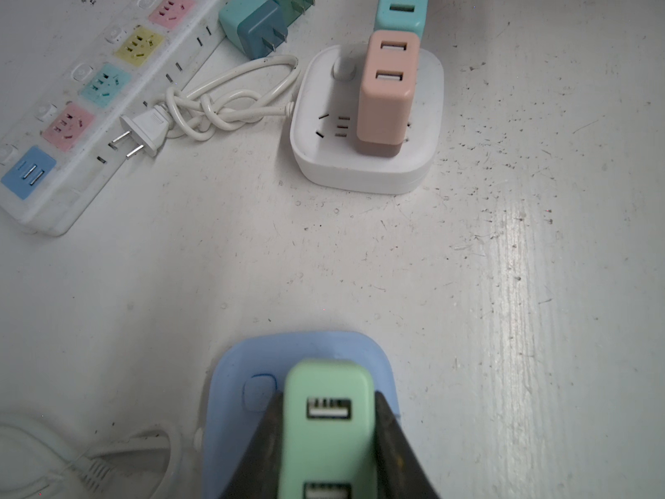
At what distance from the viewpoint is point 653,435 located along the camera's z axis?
5.78 inches

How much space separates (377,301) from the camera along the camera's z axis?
7.08 inches

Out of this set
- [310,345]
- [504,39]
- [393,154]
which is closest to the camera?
[310,345]

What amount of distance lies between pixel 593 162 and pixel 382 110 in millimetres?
158

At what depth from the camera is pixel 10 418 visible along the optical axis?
183 mm

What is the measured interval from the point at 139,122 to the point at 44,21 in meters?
0.25

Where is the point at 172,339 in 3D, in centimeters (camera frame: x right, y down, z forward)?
(-10.8, 5.6, 18.8)

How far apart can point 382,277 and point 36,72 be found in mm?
401

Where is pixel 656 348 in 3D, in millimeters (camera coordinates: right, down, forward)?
(176, 50, 157)

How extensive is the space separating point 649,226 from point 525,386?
12.2 centimetres

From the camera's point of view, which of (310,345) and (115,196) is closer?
(310,345)

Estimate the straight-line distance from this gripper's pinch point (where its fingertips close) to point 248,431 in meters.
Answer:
0.07

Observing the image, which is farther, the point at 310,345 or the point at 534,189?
the point at 534,189

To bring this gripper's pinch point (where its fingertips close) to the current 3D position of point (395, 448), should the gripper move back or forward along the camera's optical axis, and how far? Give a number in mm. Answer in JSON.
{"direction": "back", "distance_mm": 26}

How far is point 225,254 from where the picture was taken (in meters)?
0.20

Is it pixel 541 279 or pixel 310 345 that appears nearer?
pixel 310 345

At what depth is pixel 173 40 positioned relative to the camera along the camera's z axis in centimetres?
22.6

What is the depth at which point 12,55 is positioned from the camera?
292 mm

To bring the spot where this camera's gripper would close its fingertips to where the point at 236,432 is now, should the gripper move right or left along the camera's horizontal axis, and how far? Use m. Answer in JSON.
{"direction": "left", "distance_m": 0.045}

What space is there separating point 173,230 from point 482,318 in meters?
0.22

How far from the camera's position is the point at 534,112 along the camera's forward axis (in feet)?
0.67

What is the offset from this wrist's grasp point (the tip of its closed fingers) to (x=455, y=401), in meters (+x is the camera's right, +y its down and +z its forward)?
(0.072, 0.030, 0.065)

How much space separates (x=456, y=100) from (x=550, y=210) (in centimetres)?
10.0

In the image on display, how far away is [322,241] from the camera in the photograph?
195 millimetres

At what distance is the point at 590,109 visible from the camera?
200mm

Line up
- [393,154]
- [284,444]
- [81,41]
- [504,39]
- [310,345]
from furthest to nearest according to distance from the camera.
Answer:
1. [81,41]
2. [504,39]
3. [393,154]
4. [310,345]
5. [284,444]

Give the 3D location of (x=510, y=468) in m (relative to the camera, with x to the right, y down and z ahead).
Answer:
(0.092, 0.106, 0.150)
